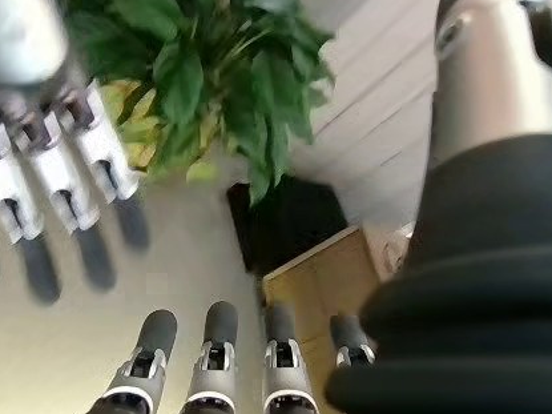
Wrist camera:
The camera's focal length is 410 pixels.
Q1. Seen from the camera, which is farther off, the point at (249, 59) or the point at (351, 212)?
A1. point at (351, 212)

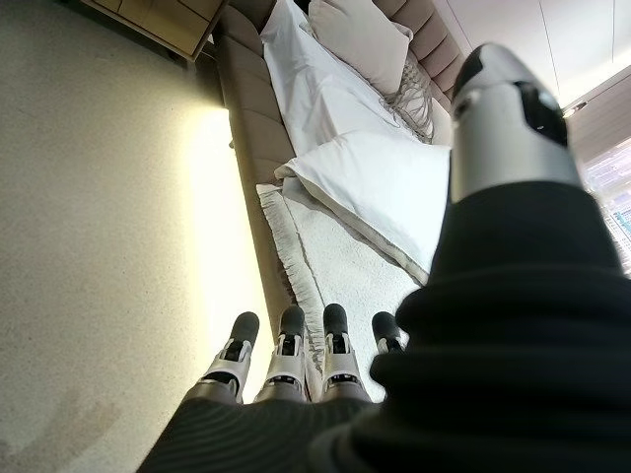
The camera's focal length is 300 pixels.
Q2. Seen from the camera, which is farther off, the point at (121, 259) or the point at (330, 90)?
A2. point at (330, 90)

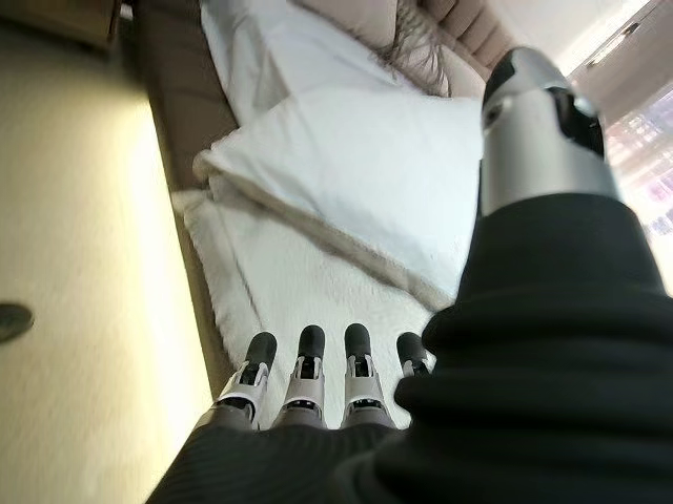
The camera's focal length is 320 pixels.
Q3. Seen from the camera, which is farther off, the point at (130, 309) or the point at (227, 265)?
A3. point at (130, 309)

